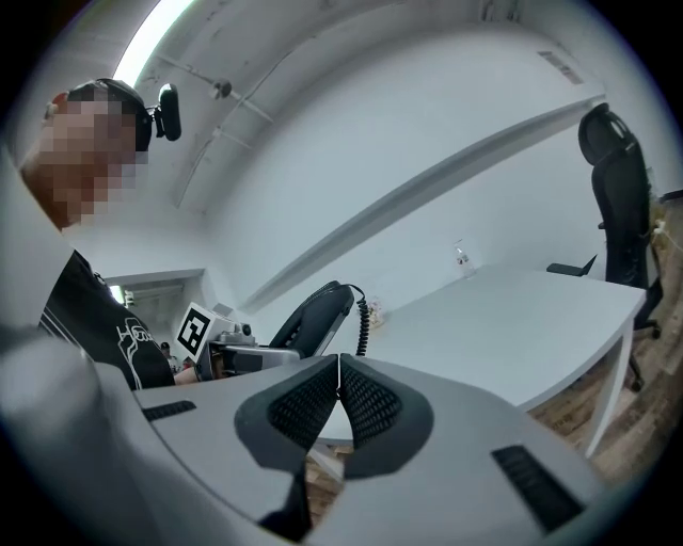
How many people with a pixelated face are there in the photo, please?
Just one.

camera to point (302, 280) distance pls
Point (302, 280) sits about 58.1 in away.

What is the distance between the spot at (319, 316) and point (410, 236), measured point to point?
I get 42.2 in.

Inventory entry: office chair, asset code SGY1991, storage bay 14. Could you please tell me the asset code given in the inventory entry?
SGY1991

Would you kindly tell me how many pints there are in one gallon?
Eight pints.

How far from the camera would you say the spot at (319, 316) is?
Somewhere near 7.4 in.

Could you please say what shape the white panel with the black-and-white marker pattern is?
It is square.

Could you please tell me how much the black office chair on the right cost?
Sorry, I can't tell its price from the photo.

